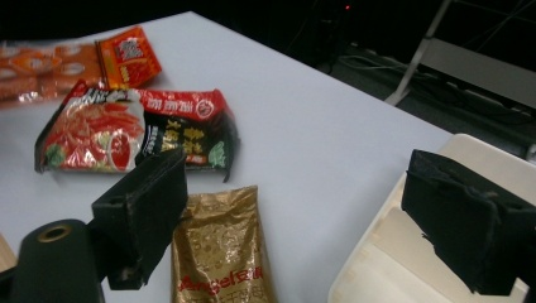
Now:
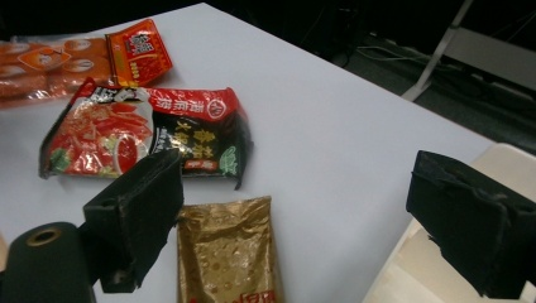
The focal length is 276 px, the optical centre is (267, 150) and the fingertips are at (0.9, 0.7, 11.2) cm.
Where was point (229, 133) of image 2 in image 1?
[217, 130]
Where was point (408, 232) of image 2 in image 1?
[381, 214]
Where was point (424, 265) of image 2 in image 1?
[399, 246]
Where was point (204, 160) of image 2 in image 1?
[194, 155]
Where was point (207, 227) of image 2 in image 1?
[198, 215]
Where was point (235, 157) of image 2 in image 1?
[224, 151]
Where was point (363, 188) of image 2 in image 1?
[343, 180]
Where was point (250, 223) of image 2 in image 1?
[238, 210]
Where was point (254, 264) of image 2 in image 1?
[243, 245]
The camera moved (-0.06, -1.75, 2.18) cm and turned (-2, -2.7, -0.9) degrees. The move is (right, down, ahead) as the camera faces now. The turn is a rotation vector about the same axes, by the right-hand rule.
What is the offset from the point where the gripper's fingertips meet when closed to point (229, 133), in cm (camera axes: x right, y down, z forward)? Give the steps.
Match in image 1: (217, 130)
Lens distortion: small
Corrected for the turn = (217, 130) rotated by (2, 2.7, 0.9) degrees = (231, 120)
Shift in y = 120 - 133 = -13 px
Pixels from centre = 120 - 150 = -30 px
Depth = (focal length * move down - pixels from centre * move ahead) / shift = (276 * (-1.75) - (-30) * 2.18) / (-13) = (-483 - (-65.4)) / (-13) = -417.6 / (-13) = 32.1 cm
Right of the camera = (x - centre x) * depth / focal length = (229 - 267) * 32.1 / 276 = -4.4 cm
Down from the camera = (y - centre y) * depth / focal length = (133 - 150) * 32.1 / 276 = -2.0 cm
Offset = (right, down, depth) - fingertips = (-4.4, -2.0, 32.1) - (0.9, 0.7, 11.2) = (-5.3, -2.7, 20.9) cm
Would the fingertips close on that exact spot? no
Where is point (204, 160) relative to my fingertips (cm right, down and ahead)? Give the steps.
Match in image 1: (194, 155)
Lens distortion: small
Corrected for the turn = (194, 155) rotated by (2, 2.7, 0.9) degrees = (208, 144)
Shift in y = 144 - 160 = -16 px
Pixels from centre = 144 - 150 = -6 px
Depth = (focal length * move down - pixels from centre * move ahead) / shift = (276 * (-1.75) - (-6) * 2.18) / (-16) = (-483 - (-13.08)) / (-16) = -469.92 / (-16) = 29.4 cm
Right of the camera = (x - centre x) * depth / focal length = (204 - 267) * 29.4 / 276 = -6.7 cm
Down from the camera = (y - centre y) * depth / focal length = (160 - 150) * 29.4 / 276 = 1.1 cm
Offset = (right, down, depth) - fingertips = (-6.7, 1.1, 29.4) - (0.9, 0.7, 11.2) = (-7.6, 0.4, 18.2) cm
Would the fingertips close on that exact spot? no
